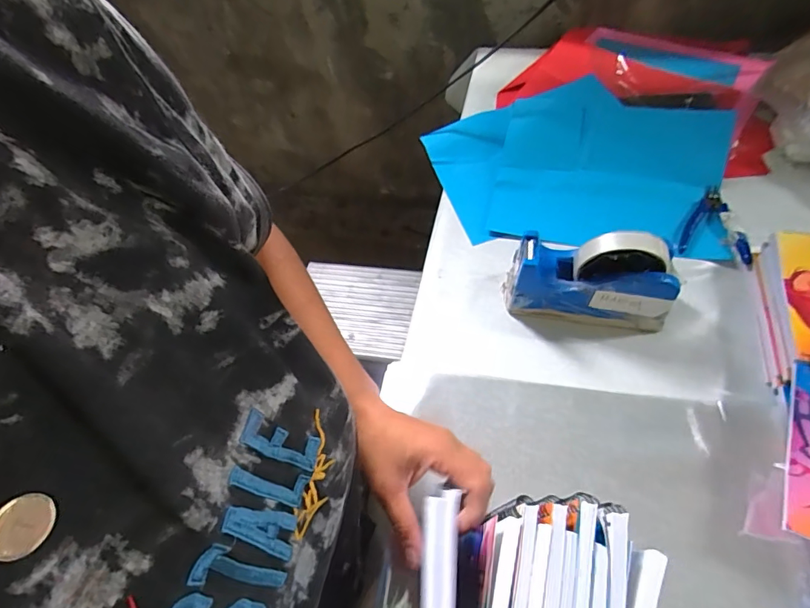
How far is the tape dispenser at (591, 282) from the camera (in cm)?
45.3
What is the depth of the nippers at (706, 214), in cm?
52.6
